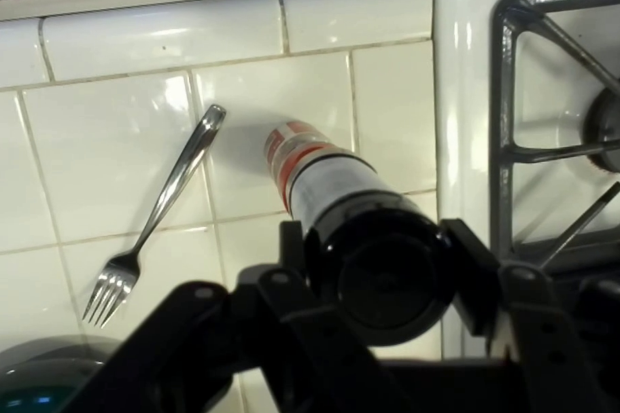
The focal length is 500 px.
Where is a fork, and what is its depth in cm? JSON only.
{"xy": [164, 206], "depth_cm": 35.1}
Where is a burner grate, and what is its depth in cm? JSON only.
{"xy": [505, 112], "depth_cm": 37.2}
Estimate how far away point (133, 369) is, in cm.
9.2
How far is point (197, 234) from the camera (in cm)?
36.6
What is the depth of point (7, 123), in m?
0.331
